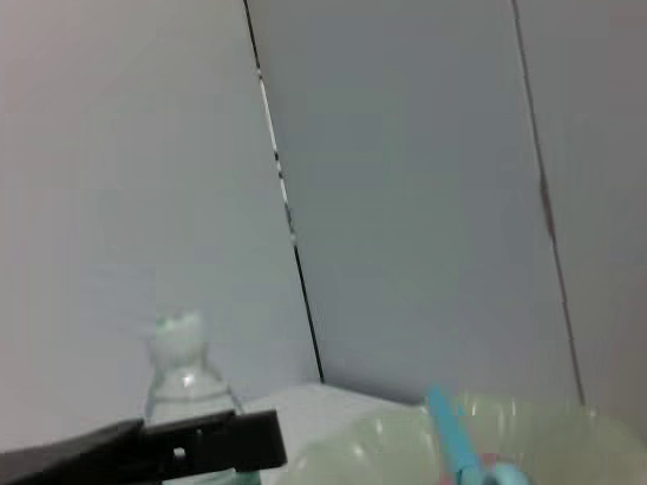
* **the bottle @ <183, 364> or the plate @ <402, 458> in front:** the bottle
